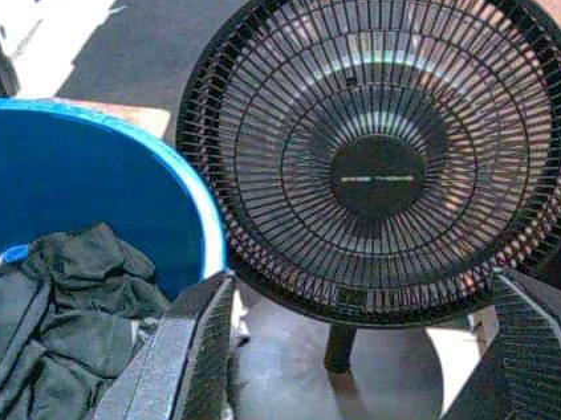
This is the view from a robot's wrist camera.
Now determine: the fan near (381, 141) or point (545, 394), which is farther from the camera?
the fan near (381, 141)
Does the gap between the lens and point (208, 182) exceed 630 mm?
no
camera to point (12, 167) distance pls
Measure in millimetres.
436 mm
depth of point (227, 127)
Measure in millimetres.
444 mm
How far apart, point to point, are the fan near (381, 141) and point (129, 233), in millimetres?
225 mm
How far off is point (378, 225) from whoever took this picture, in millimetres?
467 mm
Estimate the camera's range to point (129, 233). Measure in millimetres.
460 mm
